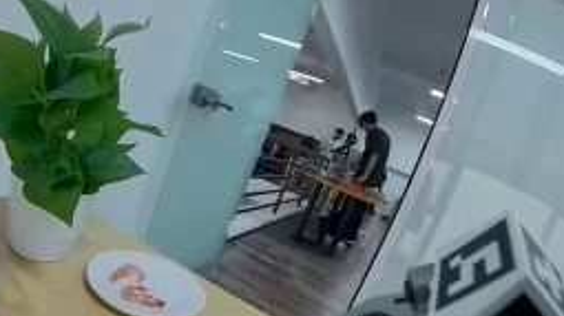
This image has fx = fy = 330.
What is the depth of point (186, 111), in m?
1.181
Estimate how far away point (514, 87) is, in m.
1.464
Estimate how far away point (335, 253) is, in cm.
366.2
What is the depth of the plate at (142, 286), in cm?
41.5
